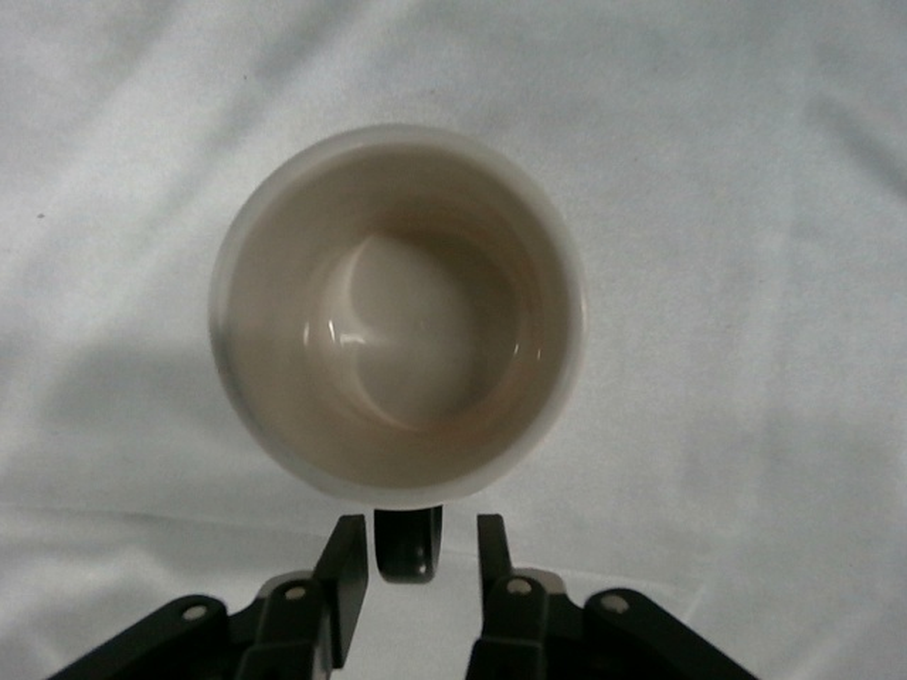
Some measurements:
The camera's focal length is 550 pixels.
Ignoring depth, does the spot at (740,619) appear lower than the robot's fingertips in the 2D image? Yes.
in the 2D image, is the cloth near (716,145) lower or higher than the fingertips In the 2D image, the cloth near (716,145) appears higher than the fingertips.
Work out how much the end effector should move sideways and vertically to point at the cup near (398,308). 1.2 cm to the left and 6.6 cm up.
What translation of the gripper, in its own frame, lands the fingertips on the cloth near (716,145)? You'd move 11.5 cm to the right, 13.1 cm up and 6.8 cm forward.
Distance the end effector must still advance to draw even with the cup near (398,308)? Approximately 6.5 cm.
